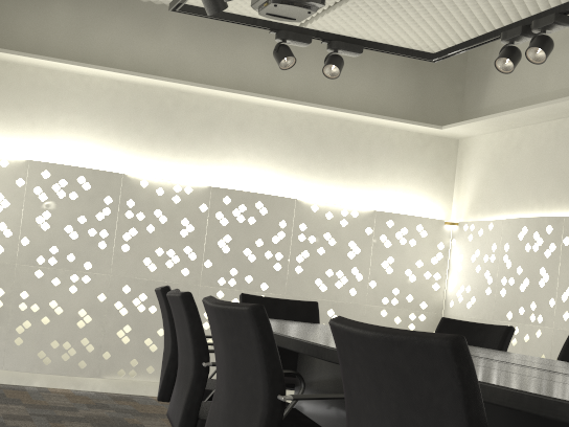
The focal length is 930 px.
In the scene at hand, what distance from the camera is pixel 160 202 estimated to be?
19.5ft

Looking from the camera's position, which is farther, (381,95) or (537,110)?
(381,95)

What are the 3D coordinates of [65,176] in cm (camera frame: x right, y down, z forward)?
(-136, -23, 568)

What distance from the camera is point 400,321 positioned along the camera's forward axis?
6.68 meters

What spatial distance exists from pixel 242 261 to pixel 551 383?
4041 millimetres

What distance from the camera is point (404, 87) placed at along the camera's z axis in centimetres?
675

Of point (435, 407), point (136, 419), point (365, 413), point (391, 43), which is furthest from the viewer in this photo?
point (391, 43)

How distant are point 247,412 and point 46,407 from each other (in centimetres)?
299

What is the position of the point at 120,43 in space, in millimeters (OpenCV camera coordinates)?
(-1068, -1111, 6004)

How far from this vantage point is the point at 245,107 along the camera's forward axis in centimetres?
631

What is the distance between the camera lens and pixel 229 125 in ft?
20.5

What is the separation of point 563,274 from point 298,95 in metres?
2.11

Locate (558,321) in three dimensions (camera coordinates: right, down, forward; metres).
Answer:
(1.55, 0.62, 5.50)

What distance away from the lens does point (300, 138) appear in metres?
6.45

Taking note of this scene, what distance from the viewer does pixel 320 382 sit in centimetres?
343

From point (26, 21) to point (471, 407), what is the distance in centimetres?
487

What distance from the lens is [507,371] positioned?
2457 millimetres

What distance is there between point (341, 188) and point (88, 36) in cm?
202

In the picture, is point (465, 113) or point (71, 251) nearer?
point (71, 251)

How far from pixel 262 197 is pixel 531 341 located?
189cm

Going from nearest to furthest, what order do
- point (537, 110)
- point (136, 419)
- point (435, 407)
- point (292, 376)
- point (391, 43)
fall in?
point (435, 407)
point (292, 376)
point (136, 419)
point (537, 110)
point (391, 43)

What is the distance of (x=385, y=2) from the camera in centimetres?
544

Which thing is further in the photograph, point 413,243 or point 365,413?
point 413,243
